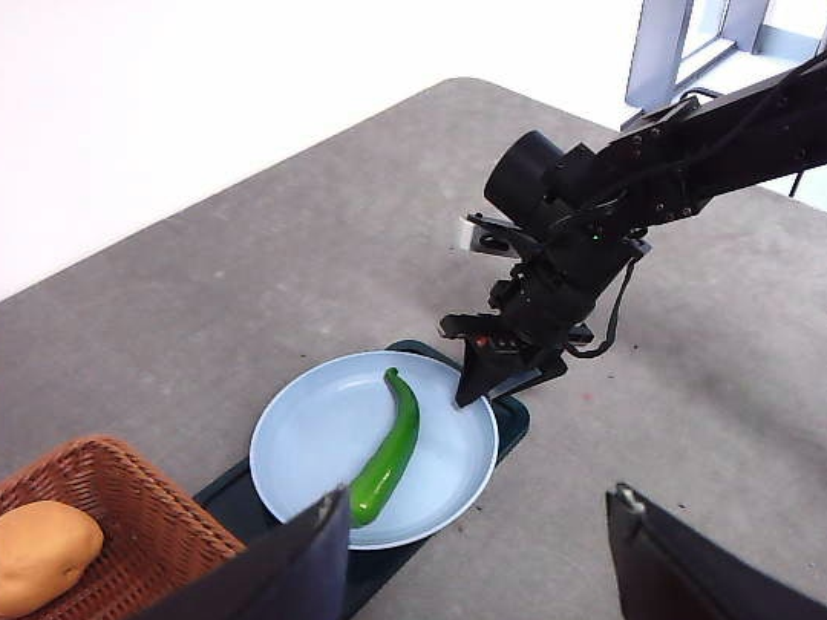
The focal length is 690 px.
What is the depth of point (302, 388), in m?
0.619
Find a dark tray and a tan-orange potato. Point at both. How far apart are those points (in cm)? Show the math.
Dark tray: at (507, 423), depth: about 62.0 cm
Tan-orange potato: at (34, 553), depth: about 44.8 cm
Difference across the image: about 31.8 cm
Depth difference = 62.0 - 44.8 = 17.2 cm
Distance = sqrt(difference across the image^2 + depth difference^2) = sqrt(31.8^2 + 17.2^2) = 36.2 cm
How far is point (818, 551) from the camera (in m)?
0.549
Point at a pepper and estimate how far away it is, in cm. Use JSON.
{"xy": [386, 446], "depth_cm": 57.1}
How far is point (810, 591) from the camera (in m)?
0.525
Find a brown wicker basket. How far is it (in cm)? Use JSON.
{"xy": [135, 521], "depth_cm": 51.1}
